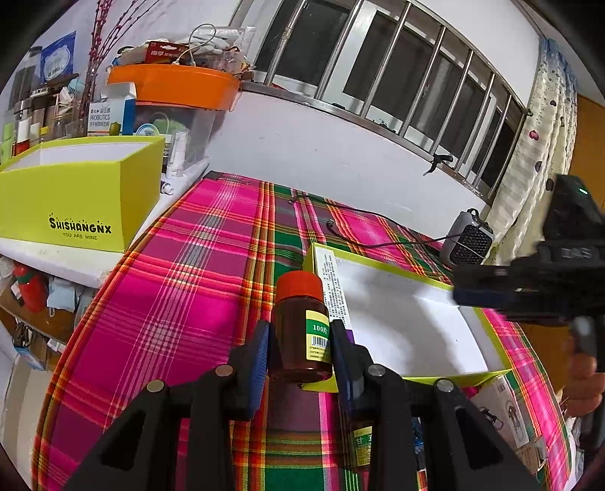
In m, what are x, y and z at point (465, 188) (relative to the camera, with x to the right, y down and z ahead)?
(0.641, -0.296, 0.693)

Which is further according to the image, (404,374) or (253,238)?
(253,238)

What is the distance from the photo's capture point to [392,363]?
0.623 feet

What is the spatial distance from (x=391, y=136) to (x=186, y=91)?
1.838 feet

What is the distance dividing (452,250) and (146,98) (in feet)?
2.271

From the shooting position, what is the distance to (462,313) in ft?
0.992

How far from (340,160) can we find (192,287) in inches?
22.37

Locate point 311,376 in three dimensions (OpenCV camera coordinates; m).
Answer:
(0.005, 0.051, 0.098)

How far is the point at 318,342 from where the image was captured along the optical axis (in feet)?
0.329

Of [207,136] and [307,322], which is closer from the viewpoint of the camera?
[307,322]

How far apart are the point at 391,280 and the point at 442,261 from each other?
0.274 metres

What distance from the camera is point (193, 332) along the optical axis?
15.7 cm

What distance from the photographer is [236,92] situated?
1.335ft

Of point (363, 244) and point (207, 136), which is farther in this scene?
point (207, 136)

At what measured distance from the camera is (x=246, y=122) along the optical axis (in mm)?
518

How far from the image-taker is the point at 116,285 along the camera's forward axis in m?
0.157

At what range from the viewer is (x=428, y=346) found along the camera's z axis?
0.723 ft

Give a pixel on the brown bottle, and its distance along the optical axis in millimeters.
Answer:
(300, 332), 101 millimeters
